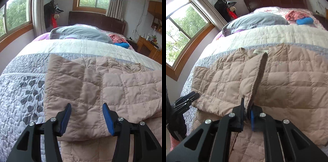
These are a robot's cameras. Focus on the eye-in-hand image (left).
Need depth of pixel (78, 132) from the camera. approx. 0.111 m
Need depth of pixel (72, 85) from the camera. approx. 0.157 m
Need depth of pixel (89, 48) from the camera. approx. 0.398 m
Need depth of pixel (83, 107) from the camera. approx. 0.142 m
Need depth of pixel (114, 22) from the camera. approx. 1.690 m
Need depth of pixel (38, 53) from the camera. approx. 0.354 m
